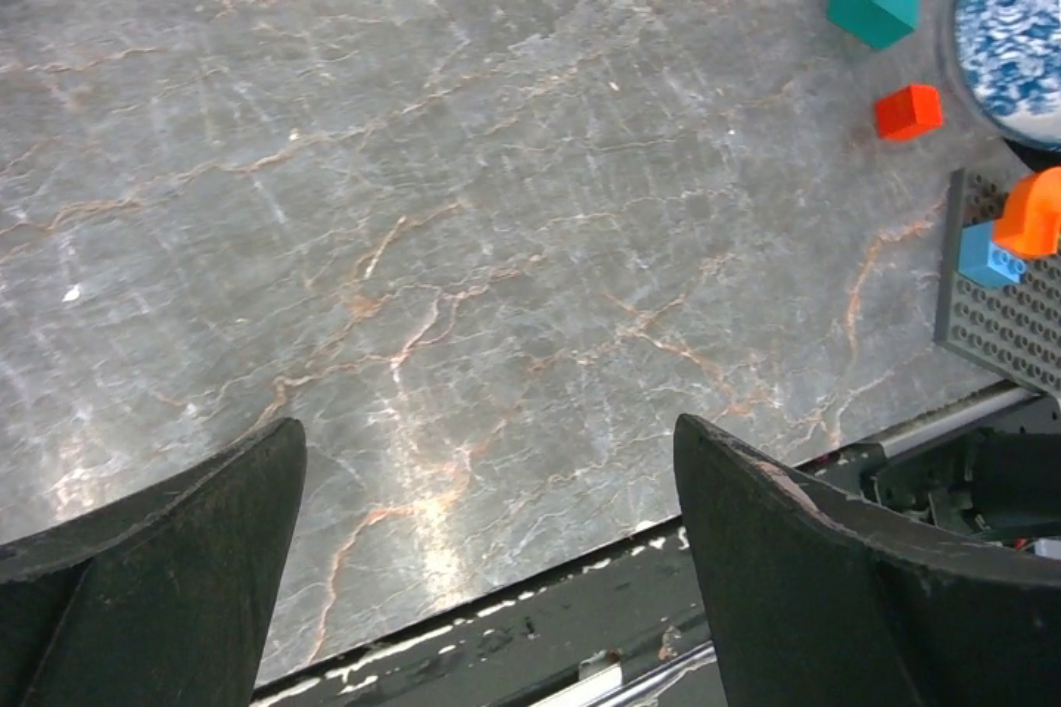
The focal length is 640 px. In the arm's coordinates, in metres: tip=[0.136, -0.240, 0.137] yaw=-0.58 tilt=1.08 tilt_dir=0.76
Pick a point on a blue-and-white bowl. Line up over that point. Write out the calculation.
Blue-and-white bowl: pixel (1029, 52)
Going straight down, the gripper lands at: (366, 442)
Offset right in the picture ≈ 0.295 m
Offset up in the picture ≈ 0.186 m
Picture right, in the arm's axes = (cos(yaw), sin(yaw)) = (cos(-0.58), sin(-0.58)) = (0.836, -0.548)
Picture up, in the arm's axes = (-sin(yaw), cos(yaw)) = (0.548, 0.836)
Move = offset right · picture right + offset up · picture up = 0.295 · (0.836, -0.548) + 0.186 · (0.548, 0.836) = (0.349, -0.006) m
Target = tip + move = (0.136, -0.240) + (0.349, -0.006) = (0.485, -0.246) m
Distance to move = √(0.349² + (-0.006)²) = 0.349 m
Lined up before the move (within 0.02 m)? 0.349 ≥ 0.02, so no
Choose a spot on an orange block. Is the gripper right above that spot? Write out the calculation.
Orange block: pixel (908, 114)
Going straight down, the gripper lands at: (366, 442)
Offset right in the picture ≈ 0.330 m
Offset up in the picture ≈ 0.203 m
Picture right, in the arm's axes = (cos(yaw), sin(yaw)) = (cos(-0.58), sin(-0.58)) = (0.836, -0.548)
Picture up, in the arm's axes = (-sin(yaw), cos(yaw)) = (0.548, 0.836)
Move = offset right · picture right + offset up · picture up = 0.330 · (0.836, -0.548) + 0.203 · (0.548, 0.836) = (0.387, -0.011) m
Target = tip + move = (0.136, -0.240) + (0.387, -0.011) = (0.523, -0.251) m
Distance to move = √(0.387² + (-0.011)²) = 0.387 m
Lined up (within 0.02 m)? 0.387 ≥ 0.02, so no
